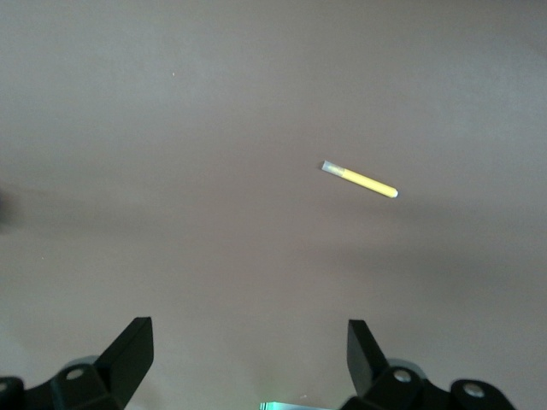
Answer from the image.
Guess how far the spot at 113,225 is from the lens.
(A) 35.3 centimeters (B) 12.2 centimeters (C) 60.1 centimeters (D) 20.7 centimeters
C
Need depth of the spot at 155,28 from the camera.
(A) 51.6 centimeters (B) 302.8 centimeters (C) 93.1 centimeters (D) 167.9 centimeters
A
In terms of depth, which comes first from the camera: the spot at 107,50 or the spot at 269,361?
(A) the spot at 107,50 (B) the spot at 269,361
A
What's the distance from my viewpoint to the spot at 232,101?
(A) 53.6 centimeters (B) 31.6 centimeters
A
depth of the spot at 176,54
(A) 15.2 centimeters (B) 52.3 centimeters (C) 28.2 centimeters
B
